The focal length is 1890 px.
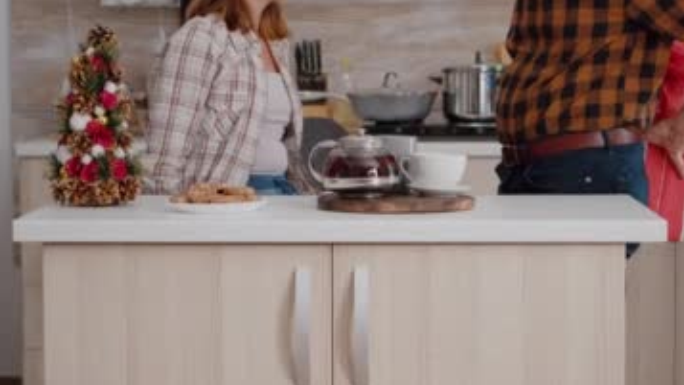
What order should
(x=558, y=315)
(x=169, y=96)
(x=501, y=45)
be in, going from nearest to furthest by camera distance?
(x=558, y=315) < (x=169, y=96) < (x=501, y=45)

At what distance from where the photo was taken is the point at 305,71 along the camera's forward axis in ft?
19.9

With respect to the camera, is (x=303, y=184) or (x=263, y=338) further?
(x=303, y=184)

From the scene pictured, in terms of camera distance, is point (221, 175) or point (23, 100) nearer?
point (221, 175)

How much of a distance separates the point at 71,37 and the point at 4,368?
113cm

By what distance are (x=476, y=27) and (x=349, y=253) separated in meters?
3.42

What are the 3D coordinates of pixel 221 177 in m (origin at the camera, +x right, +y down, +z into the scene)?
(-0.23, -0.03, 3.64)

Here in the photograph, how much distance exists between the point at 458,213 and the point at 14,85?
3516 millimetres

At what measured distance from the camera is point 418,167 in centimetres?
311

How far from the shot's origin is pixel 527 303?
9.50 ft

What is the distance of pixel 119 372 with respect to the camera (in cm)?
292

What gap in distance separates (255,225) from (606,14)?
81cm

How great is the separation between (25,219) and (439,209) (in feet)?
2.12

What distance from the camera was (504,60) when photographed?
615cm

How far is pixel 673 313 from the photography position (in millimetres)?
5644

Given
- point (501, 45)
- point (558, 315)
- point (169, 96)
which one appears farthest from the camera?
point (501, 45)

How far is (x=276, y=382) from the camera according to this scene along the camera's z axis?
291cm

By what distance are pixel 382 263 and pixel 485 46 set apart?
3.41 metres

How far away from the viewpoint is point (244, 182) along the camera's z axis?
12.1 feet

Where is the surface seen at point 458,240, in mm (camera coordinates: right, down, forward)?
(177, 73, 2873)

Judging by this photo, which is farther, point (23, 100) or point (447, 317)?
point (23, 100)

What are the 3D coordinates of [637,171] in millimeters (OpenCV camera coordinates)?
(523, -37, 3365)

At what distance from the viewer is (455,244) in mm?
2889
